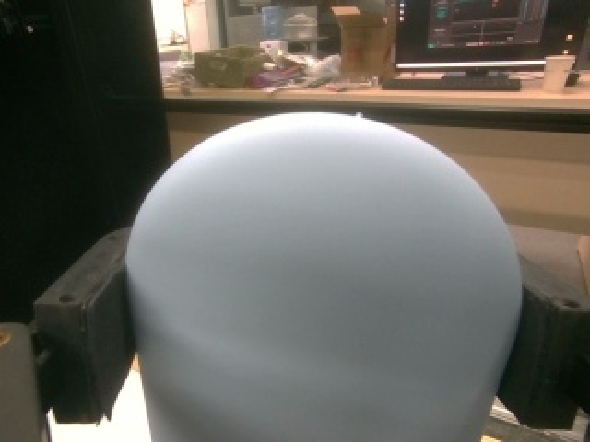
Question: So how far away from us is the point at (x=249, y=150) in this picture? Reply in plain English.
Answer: Seen from the camera, the point at (x=249, y=150) lies at a depth of 7.2 cm.

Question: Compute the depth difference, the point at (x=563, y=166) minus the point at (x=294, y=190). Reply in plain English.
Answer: In this image, the point at (x=563, y=166) is behind the point at (x=294, y=190) by roughly 127.5 cm.

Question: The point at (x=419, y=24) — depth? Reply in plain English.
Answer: In camera coordinates, the point at (x=419, y=24) has a depth of 161.9 cm.

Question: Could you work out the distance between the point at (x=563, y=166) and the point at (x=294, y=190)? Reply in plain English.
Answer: The direct distance between the point at (x=563, y=166) and the point at (x=294, y=190) works out to 153.8 cm.

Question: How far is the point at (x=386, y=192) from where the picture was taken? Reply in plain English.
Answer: The z-distance from the camera to the point at (x=386, y=192) is 6.9 cm.

